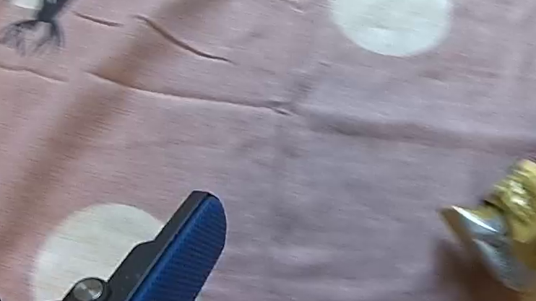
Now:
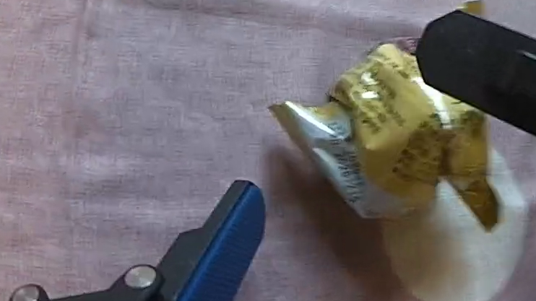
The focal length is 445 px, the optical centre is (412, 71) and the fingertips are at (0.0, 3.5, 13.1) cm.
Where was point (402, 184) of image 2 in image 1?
out of view
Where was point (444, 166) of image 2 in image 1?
out of view
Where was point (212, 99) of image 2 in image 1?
[391, 205]
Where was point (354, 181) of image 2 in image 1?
[507, 264]
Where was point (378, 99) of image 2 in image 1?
[526, 203]
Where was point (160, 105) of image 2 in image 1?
[350, 209]
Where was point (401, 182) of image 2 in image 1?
out of view
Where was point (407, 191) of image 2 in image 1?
out of view
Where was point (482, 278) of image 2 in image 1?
out of view
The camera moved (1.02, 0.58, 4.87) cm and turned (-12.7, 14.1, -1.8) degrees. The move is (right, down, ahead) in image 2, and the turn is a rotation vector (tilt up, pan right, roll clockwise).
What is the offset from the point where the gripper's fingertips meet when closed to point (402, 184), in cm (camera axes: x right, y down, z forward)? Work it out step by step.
In image 1: out of view, so can't triangulate
Estimated depth: about 11.6 cm
Right of the camera = (x - centre x) * depth / focal length = (402 - 412) * 11.6 / 445 = -0.3 cm
Down from the camera = (y - centre y) * depth / focal length = (184 - 71) * 11.6 / 445 = 2.9 cm
From the fingertips = (right, down, depth) - fingertips = (-0.3, 2.9, 11.6) - (0.0, 3.5, 13.1) = (-0.3, -0.6, -1.5) cm
Between the fingers? yes
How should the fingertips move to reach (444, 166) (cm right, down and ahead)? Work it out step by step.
In image 1: out of view, so can't triangulate
Estimated depth: about 11.9 cm
Right of the camera = (x - centre x) * depth / focal length = (444 - 412) * 11.9 / 445 = 0.9 cm
Down from the camera = (y - centre y) * depth / focal length = (166 - 71) * 11.9 / 445 = 2.5 cm
From the fingertips = (right, down, depth) - fingertips = (0.9, 2.5, 11.9) - (0.0, 3.5, 13.1) = (0.9, -1.0, -1.2) cm
Between the fingers? maybe
